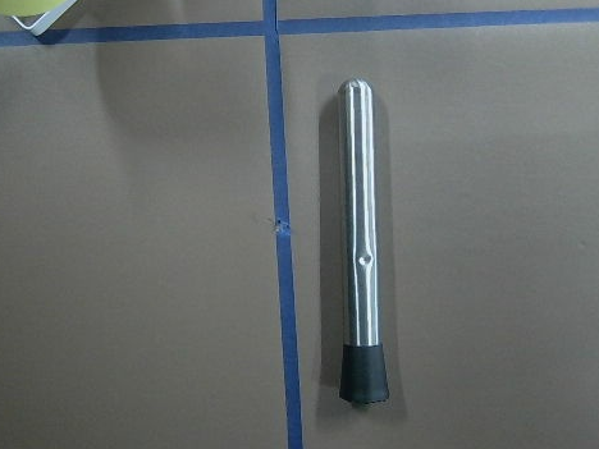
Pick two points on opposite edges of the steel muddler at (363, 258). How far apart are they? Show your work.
True span ≈ 20.7 cm
Edge pixels: (362, 81), (364, 406)
Apparent span = √((364 - 362)² + (406 - 81)²) = 325 px
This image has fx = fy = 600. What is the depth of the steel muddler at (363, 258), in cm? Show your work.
Distance = focal length · true span / apparent span = 600 · 20.7 / 325 = 38.2 cm
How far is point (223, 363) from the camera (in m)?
0.394
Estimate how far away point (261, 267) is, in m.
0.397
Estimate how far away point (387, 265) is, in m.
0.402
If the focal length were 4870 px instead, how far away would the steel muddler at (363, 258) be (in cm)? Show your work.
Distance = focal length · true span / apparent span = 4870 · 20.7 / 325 = 310.2 cm
